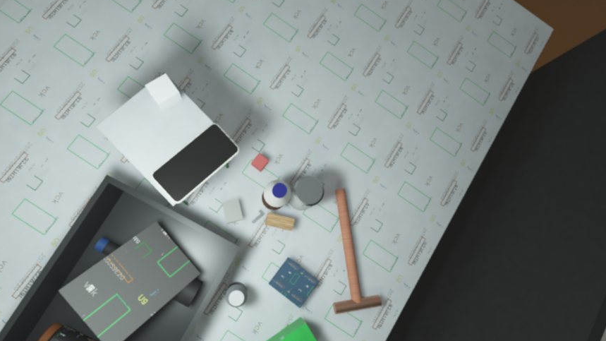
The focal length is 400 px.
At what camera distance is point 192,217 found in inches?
36.62

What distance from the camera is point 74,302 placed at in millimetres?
736

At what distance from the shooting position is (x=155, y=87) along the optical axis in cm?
71.0

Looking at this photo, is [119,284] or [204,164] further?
[119,284]

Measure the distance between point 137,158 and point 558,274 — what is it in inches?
30.82

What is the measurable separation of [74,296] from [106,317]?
69 millimetres

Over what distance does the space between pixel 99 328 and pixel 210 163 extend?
1.189ft

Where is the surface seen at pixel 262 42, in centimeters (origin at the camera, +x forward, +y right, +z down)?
(103.3, -10.4, -32.7)

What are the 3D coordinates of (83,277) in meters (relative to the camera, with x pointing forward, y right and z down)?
(0.759, -0.411, 0.199)

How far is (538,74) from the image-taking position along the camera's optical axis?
1.324 meters

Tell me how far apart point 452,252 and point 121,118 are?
2.944ft

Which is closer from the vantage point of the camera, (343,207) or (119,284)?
(119,284)

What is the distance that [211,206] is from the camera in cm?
94.1

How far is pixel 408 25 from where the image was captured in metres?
1.110

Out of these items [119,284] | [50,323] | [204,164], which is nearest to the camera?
[204,164]

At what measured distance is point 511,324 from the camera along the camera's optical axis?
0.750 meters

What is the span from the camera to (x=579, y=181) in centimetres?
82.1

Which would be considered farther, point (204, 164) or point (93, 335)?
point (93, 335)

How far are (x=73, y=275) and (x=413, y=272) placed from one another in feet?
2.530

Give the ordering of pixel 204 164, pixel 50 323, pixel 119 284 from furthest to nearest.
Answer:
pixel 50 323
pixel 119 284
pixel 204 164

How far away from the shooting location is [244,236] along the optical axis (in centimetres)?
94.1

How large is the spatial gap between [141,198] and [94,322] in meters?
0.239

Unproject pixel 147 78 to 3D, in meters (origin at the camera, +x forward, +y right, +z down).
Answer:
(0.971, -0.373, -0.221)
